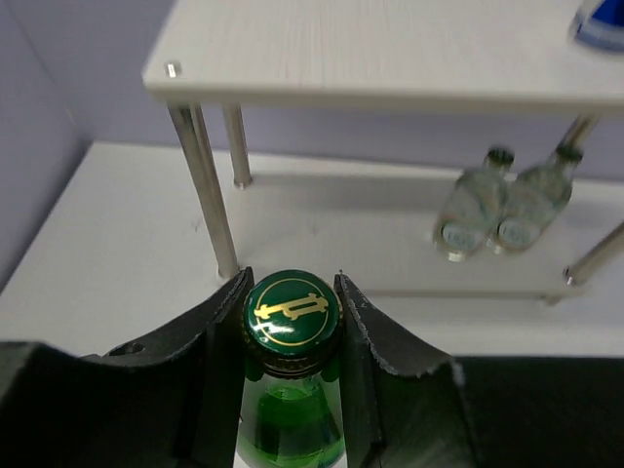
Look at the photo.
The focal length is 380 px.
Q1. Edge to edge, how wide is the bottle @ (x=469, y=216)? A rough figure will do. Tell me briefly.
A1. The bottle @ (x=469, y=216) measures 6 cm across.

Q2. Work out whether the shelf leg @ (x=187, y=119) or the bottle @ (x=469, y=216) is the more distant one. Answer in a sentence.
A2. Out of the shelf leg @ (x=187, y=119) and the bottle @ (x=469, y=216), the one further from the camera is the bottle.

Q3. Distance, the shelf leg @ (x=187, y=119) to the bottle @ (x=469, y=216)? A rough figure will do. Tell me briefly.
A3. The shelf leg @ (x=187, y=119) and the bottle @ (x=469, y=216) are 32 cm apart.

